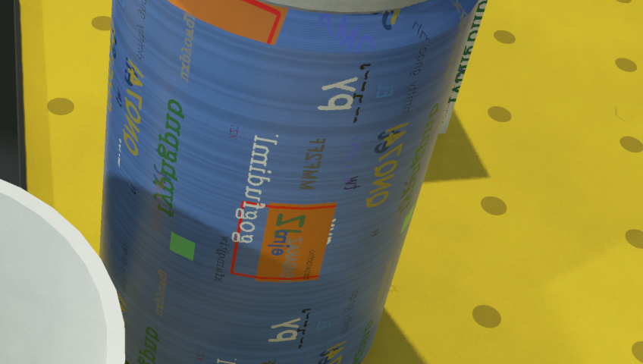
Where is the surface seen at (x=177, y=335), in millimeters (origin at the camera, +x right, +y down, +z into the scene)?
(-34, 37, 277)

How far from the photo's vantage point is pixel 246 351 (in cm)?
27.6

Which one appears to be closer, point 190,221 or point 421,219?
point 190,221

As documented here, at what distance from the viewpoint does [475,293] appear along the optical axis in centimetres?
34.3

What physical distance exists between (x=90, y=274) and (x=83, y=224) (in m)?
0.134

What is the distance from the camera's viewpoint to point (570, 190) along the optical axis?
384 mm

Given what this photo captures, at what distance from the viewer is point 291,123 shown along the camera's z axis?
0.227 m

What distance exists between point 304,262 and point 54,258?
61 millimetres

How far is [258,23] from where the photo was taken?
0.214 metres

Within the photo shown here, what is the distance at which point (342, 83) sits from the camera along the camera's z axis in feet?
0.725

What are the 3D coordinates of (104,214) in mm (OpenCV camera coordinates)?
(-53, 8, 283)

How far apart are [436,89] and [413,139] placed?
0.041ft

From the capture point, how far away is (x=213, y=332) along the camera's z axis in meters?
0.272

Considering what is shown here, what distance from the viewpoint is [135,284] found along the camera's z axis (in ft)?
0.907

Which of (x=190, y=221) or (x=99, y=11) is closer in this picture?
(x=190, y=221)

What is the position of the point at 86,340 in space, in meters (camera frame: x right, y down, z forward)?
(-0.043, 0.029, 0.211)

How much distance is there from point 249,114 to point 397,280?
129mm

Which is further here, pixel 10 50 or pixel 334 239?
pixel 10 50

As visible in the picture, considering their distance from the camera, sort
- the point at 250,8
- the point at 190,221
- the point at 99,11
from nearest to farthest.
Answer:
the point at 250,8, the point at 190,221, the point at 99,11

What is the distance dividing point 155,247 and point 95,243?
0.247 ft

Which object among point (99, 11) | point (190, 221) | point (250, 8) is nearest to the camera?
point (250, 8)

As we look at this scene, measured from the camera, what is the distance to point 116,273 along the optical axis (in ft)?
0.928

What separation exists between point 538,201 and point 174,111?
177 millimetres
